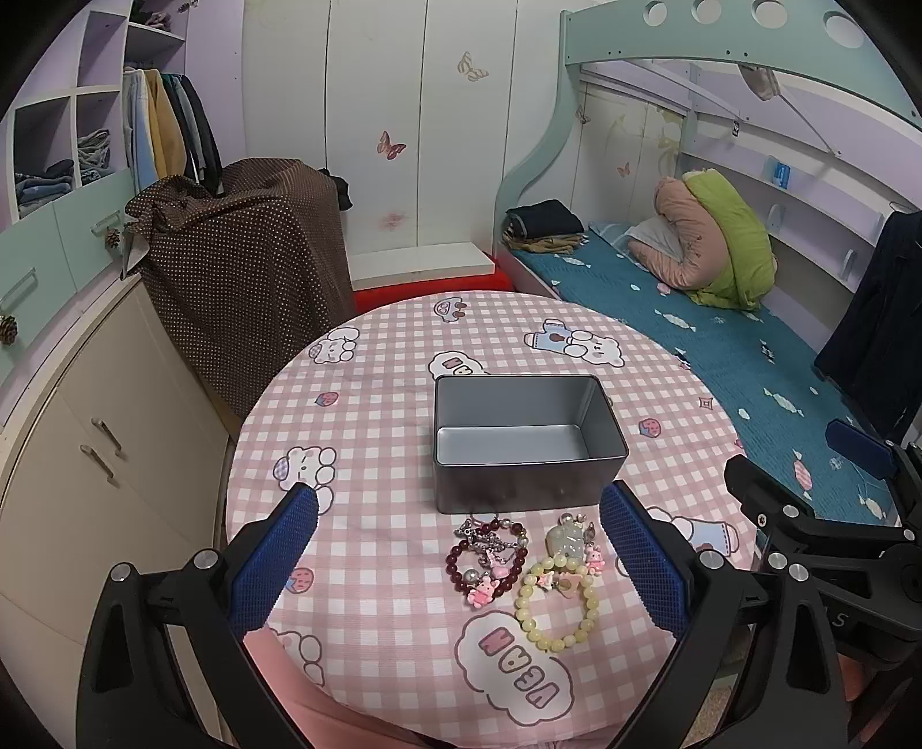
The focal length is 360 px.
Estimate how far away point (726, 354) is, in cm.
97.3
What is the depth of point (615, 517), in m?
0.100
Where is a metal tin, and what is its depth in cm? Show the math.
Location: (517, 443)
Edges: (531, 375), (531, 510)
Apparent size = 510 - 375 = 135 px
Real size ≈ 11.6 cm
Distance from the camera = focal length · real size / apparent size = 360 · 11.6 / 135 = 30.9 cm
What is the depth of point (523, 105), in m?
1.242
